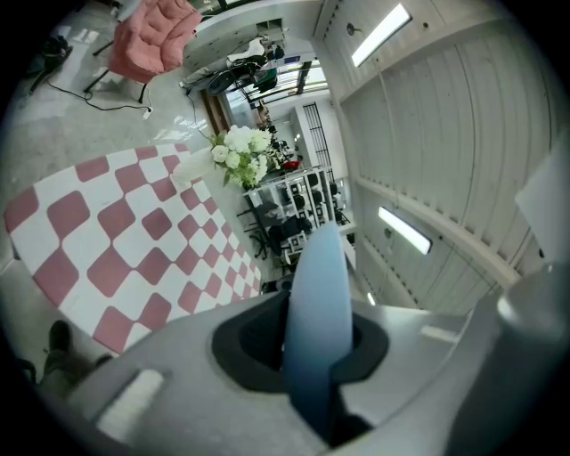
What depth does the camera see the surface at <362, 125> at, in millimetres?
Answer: 2227
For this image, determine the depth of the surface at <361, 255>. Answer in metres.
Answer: 4.324
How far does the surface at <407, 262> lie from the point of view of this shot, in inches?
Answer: 87.6
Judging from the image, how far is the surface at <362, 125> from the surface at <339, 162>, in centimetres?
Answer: 364.4
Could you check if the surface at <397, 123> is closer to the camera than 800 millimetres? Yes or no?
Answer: No.
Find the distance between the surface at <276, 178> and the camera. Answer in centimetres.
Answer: 296.8
